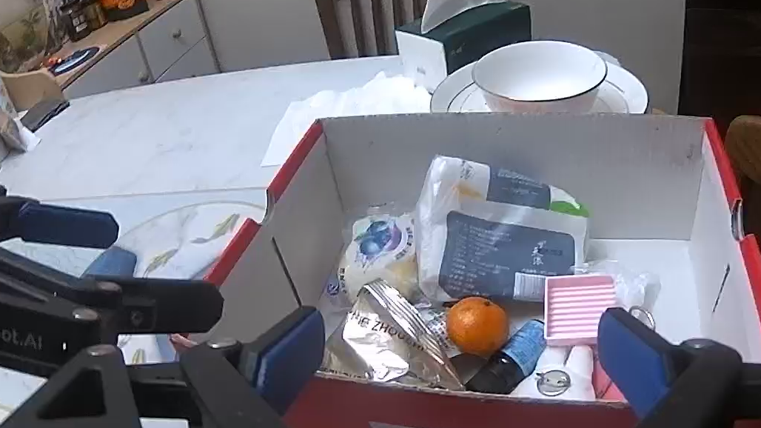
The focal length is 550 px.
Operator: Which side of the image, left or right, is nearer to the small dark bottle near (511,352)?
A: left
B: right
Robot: B
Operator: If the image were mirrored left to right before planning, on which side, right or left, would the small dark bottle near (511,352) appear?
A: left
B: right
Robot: A
